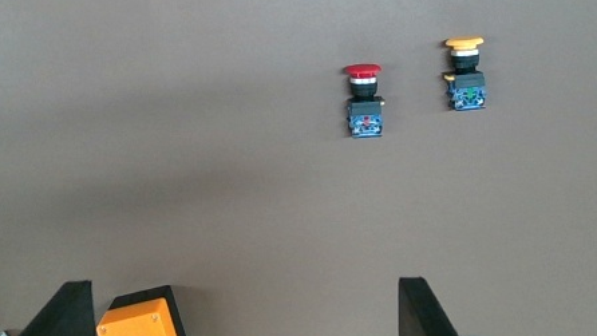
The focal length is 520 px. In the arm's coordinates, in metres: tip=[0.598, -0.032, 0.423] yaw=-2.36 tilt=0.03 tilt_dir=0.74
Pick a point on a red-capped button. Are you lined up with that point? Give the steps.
Red-capped button: at (362, 71)
Where the gripper would land: (277, 109)
Offset right in the image ≈ 0.091 m
Offset up in the image ≈ 0.043 m
Image right, in the arm's axes = (cos(yaw), sin(yaw)) = (cos(-2.36), sin(-2.36)) = (-0.710, -0.704)
Image up, in the arm's axes = (-sin(yaw), cos(yaw)) = (0.704, -0.710)
Move = offset right · image right + offset up · image up = 0.091 · (-0.710, -0.704) + 0.043 · (0.704, -0.710) = (-0.034, -0.095) m
New position = tip + move = (0.598, -0.032) + (-0.034, -0.095) = (0.564, -0.127) m
Length of the move = √((-0.034)² + (-0.095)²) = 0.101 m
Lined up (within 0.02 m)? 0.101 ≥ 0.02, so no
